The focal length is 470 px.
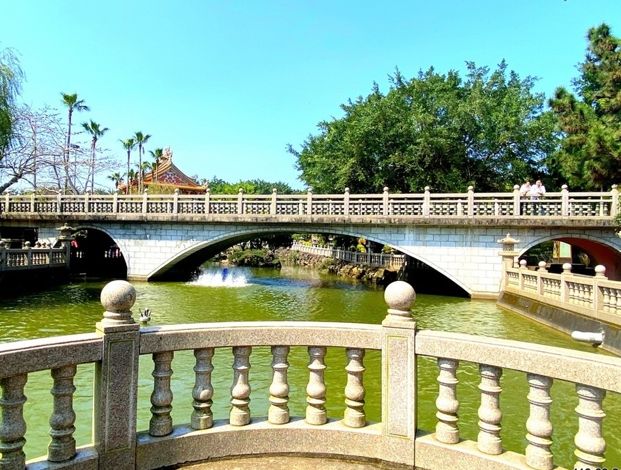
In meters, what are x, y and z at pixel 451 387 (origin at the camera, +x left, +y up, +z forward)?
(-0.79, -0.86, 2.70)

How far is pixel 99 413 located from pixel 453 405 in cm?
193

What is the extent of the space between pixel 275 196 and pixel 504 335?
10230 millimetres

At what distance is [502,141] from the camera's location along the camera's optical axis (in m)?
19.5

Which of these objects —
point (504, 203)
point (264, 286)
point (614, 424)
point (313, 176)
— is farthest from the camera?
point (313, 176)

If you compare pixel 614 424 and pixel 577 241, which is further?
pixel 577 241

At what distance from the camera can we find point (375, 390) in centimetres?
608

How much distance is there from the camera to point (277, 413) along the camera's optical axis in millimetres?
2869

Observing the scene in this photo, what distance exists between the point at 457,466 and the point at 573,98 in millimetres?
8669

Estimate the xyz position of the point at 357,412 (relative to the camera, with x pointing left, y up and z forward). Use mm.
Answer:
(-278, -1061, 2850)

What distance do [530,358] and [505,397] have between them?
3979 mm

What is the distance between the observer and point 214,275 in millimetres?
25914

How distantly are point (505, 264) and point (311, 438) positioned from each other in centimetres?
1387

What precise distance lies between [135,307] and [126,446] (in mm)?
11008

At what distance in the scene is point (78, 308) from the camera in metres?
12.3

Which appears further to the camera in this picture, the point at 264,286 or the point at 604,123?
the point at 264,286

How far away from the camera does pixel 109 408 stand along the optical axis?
97.4 inches

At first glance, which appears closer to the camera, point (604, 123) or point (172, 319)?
point (604, 123)

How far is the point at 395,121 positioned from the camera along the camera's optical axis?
20.1 metres

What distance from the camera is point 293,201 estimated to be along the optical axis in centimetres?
1794

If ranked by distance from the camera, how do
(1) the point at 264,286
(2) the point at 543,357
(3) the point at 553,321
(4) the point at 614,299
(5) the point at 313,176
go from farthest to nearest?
(5) the point at 313,176 > (1) the point at 264,286 > (3) the point at 553,321 > (4) the point at 614,299 > (2) the point at 543,357

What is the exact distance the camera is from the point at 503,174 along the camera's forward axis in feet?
67.5

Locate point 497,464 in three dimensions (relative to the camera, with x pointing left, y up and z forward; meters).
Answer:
(-0.98, -1.20, 2.51)
